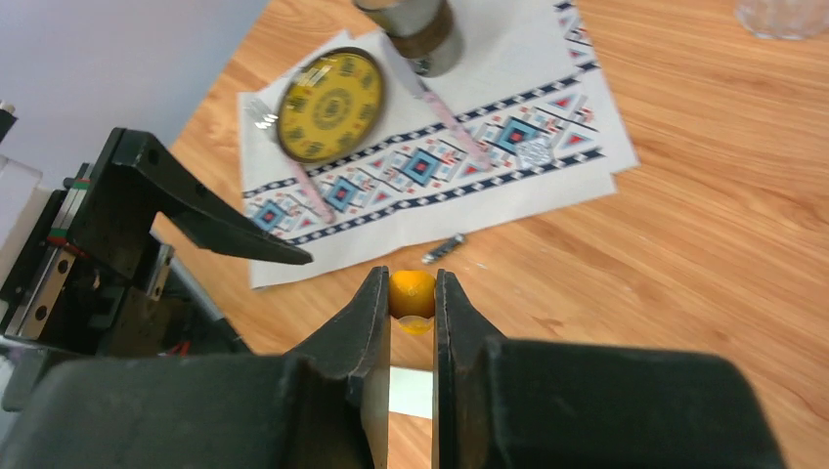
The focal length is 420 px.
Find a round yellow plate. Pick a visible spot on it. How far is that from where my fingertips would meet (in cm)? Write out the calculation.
Where the fingertips would meet: pixel (393, 283), depth ≈ 14.9 cm
Round yellow plate: pixel (329, 107), depth ≈ 49.6 cm
Ahead = object depth − fingertip depth = 49.6 − 14.9 = 34.7 cm
Right of the fingertips ≈ -8.9 cm
Down from the fingertips ≈ -16.5 cm
Total distance = √(ahead² + right² + down²) = √(34.7² + (-8.9)² + (-16.5)²) = 39.4 cm
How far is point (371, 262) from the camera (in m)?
0.41
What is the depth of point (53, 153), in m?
0.58
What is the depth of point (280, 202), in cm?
48.7
